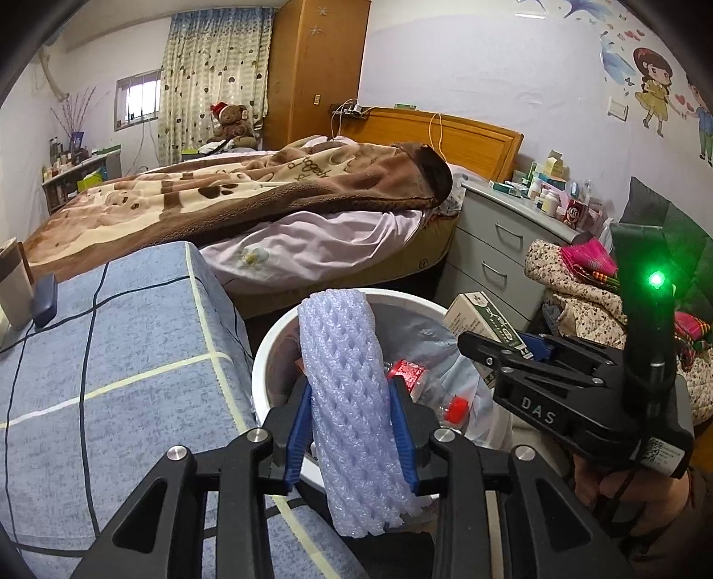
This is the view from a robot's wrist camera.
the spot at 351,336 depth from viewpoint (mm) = 118
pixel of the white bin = 268,352
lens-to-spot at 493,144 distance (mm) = 907
